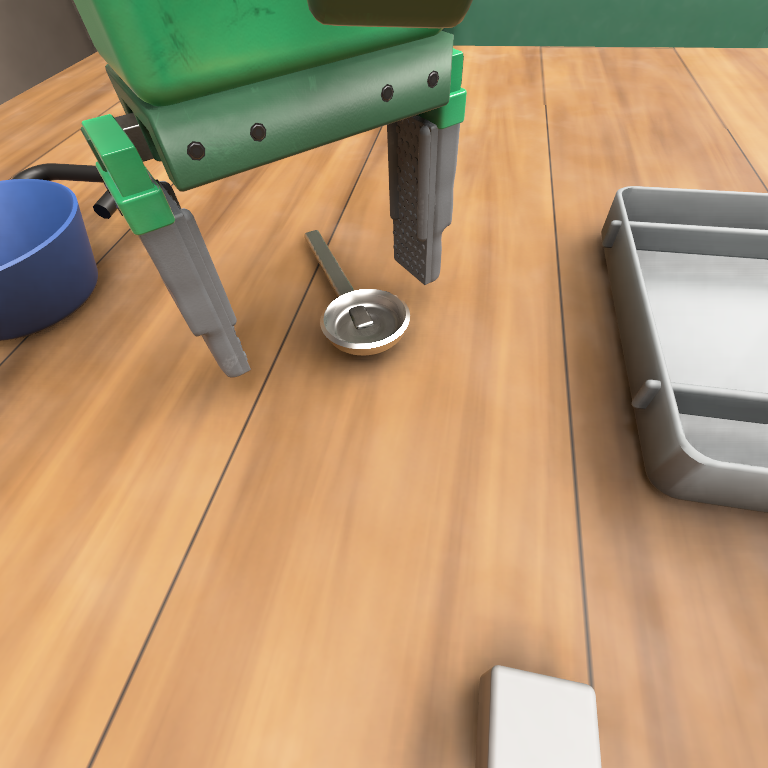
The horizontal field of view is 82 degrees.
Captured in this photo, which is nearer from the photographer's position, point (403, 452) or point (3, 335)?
point (403, 452)

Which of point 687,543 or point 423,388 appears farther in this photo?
point 423,388

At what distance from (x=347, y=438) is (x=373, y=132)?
30.5 cm

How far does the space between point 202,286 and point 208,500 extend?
0.272ft

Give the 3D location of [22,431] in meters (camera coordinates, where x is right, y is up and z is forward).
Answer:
(-0.163, -0.021, 0.198)

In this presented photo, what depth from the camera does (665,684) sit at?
13.1 cm

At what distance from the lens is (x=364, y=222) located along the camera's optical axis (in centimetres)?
29.2

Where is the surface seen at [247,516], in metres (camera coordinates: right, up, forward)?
(-0.053, -0.051, 0.169)

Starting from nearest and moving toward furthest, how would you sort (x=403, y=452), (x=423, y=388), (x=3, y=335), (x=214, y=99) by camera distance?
(x=214, y=99)
(x=403, y=452)
(x=423, y=388)
(x=3, y=335)

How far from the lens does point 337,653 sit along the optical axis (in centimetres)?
14.0

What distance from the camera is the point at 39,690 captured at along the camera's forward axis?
13.7cm

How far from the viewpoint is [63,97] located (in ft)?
1.516

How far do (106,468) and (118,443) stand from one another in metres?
0.012

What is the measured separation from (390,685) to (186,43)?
17.9 cm

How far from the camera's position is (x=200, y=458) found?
18.6 centimetres

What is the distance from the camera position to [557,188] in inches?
12.13

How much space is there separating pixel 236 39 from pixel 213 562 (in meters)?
0.159

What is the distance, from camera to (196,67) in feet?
0.340

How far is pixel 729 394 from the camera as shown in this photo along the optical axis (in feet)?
0.530

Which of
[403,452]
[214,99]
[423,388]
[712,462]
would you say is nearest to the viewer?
[214,99]

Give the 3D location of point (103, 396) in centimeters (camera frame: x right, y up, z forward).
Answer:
(-13.3, -0.6, 20.9)

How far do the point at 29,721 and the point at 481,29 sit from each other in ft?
4.444

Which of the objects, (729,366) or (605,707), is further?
(729,366)
